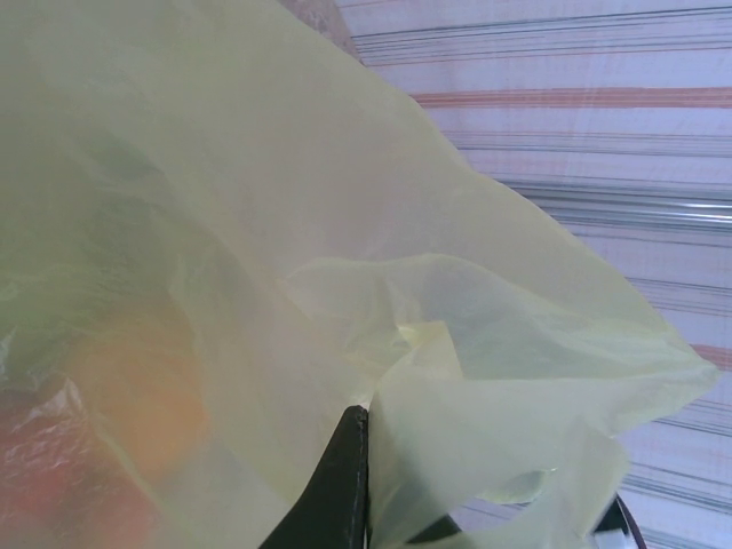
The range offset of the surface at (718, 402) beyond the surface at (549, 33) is 22.7 cm.
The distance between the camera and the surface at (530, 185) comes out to 84.6 cm.
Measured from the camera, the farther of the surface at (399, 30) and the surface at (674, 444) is the surface at (674, 444).
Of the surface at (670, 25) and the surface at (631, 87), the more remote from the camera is the surface at (631, 87).
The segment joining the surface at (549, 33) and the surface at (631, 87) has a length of 14.1 cm.
